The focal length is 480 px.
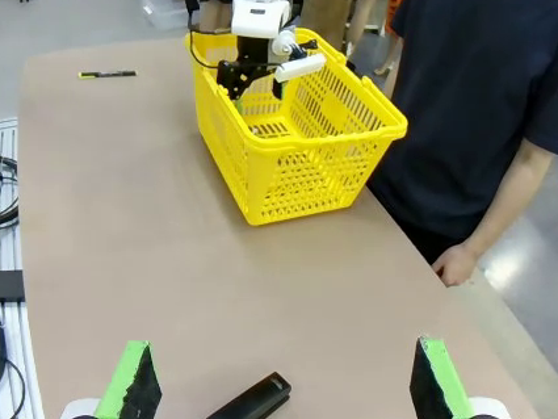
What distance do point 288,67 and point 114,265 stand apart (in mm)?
365

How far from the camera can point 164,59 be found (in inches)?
43.32

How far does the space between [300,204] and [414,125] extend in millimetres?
330

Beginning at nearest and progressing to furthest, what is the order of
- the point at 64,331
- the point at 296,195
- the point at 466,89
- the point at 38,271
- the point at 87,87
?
the point at 64,331, the point at 38,271, the point at 296,195, the point at 466,89, the point at 87,87

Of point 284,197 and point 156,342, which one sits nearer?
point 156,342

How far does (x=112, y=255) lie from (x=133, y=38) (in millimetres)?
2759

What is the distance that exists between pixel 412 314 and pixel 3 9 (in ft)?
12.790

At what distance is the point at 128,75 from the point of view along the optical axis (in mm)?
1020

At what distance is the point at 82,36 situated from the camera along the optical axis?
2.958 meters

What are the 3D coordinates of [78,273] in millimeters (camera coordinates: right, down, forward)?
(-278, 90, 620)

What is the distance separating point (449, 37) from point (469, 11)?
6.4 centimetres

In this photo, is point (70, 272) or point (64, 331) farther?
point (70, 272)

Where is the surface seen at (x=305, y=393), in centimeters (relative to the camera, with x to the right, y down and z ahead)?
(3.2, 22.4, 55.3)

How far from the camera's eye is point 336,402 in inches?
21.60

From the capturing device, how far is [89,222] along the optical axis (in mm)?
690

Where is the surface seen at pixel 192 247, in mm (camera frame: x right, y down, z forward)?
(-127, 56, 690)

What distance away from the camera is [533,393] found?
1617 mm

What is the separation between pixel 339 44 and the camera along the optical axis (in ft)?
7.648

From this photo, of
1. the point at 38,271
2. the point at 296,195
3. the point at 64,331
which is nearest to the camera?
the point at 64,331

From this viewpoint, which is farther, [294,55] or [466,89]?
[466,89]

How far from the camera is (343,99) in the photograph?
0.796 metres

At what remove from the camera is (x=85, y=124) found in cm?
86.6

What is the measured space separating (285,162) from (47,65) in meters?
0.733
